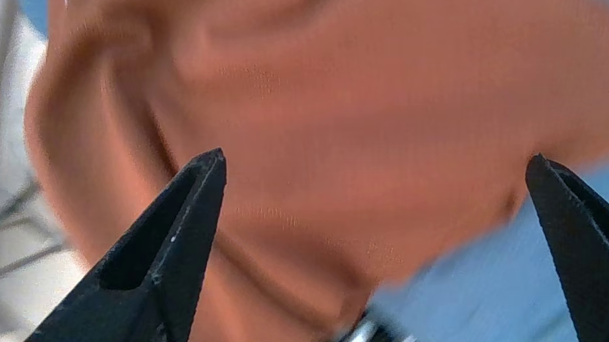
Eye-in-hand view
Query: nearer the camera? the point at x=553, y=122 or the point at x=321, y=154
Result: The point at x=553, y=122
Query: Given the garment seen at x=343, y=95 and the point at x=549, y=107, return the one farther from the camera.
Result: The garment seen at x=343, y=95
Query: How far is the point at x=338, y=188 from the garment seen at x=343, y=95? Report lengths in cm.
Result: ~4.7 centimeters
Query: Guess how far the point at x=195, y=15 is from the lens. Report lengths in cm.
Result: ~21.5 centimeters
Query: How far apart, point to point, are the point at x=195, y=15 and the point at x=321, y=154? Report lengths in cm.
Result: ~9.5 centimeters
